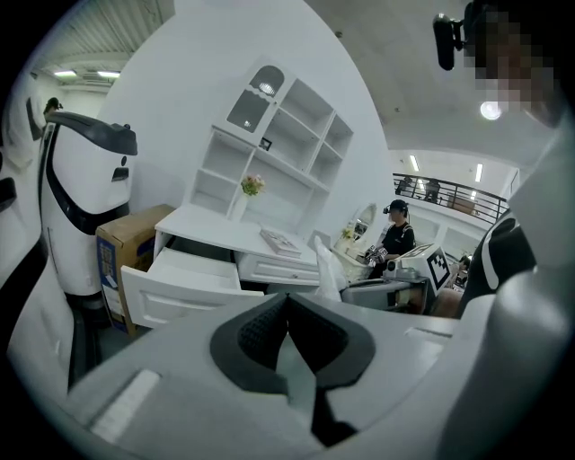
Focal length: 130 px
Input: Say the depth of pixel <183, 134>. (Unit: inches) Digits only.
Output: 29.5
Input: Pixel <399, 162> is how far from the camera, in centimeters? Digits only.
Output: 387.7
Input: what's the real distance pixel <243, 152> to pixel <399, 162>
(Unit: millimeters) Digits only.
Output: 5672
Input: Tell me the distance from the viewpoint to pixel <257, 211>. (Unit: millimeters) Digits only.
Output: 1205
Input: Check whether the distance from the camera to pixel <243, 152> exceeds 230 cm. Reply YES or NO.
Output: NO
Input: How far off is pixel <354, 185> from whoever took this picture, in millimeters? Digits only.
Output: 1644
